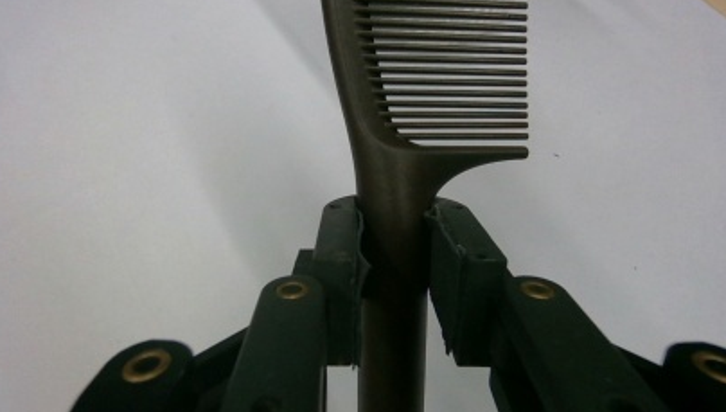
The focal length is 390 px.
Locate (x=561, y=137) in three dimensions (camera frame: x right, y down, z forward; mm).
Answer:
(110, -38, 216)

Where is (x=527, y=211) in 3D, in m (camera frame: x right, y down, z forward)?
(0.084, 0.003, 0.200)

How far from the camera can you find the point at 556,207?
0.201 meters

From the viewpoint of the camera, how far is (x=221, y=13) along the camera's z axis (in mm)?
239

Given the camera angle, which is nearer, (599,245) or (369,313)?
(369,313)

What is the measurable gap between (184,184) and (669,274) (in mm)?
246

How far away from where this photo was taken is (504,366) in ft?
0.225

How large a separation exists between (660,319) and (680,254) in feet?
0.120

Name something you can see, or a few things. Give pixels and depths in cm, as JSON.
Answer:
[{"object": "comb", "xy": [430, 80], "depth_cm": 8.4}]

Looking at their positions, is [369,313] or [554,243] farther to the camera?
[554,243]

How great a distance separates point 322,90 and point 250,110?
4.2 centimetres

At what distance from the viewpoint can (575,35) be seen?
242 mm

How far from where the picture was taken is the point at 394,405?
0.308 ft

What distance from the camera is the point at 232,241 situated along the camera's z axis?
0.622ft

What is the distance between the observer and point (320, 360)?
5.4cm

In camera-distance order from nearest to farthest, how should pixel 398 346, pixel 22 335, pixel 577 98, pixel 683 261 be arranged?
1. pixel 398 346
2. pixel 22 335
3. pixel 683 261
4. pixel 577 98

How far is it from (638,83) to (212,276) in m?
0.261

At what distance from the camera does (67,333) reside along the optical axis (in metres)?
0.172
